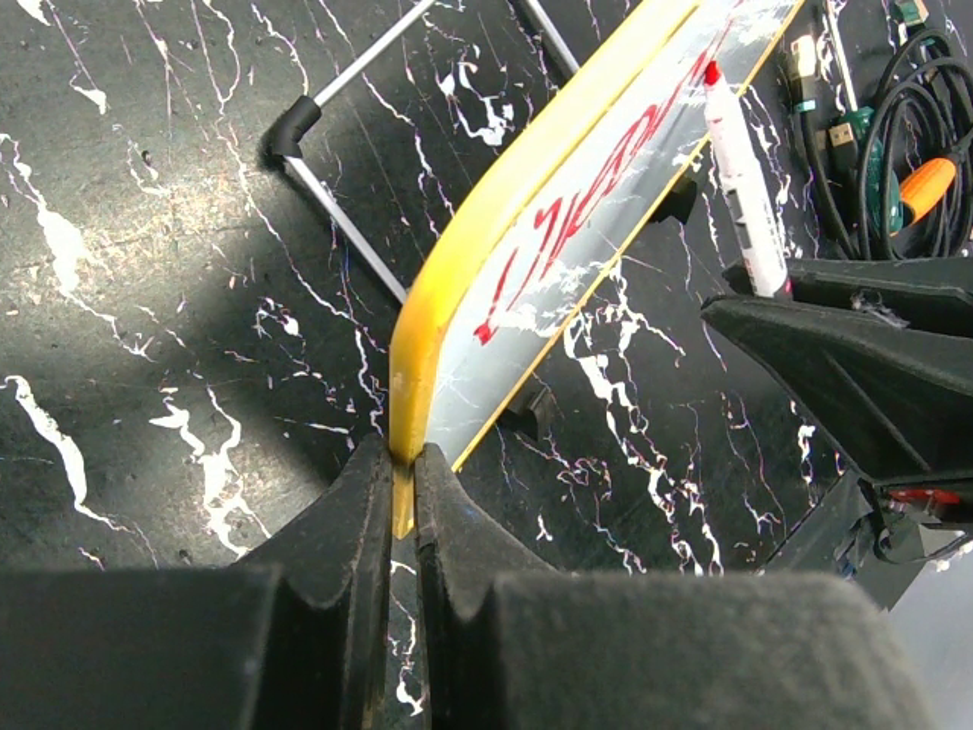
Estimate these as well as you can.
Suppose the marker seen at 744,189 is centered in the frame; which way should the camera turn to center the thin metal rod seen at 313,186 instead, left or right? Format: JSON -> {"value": "left"}
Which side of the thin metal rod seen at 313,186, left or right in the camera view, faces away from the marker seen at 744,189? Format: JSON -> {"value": "left"}
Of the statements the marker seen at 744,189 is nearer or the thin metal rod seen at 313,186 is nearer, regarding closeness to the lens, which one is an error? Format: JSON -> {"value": "the thin metal rod is nearer"}
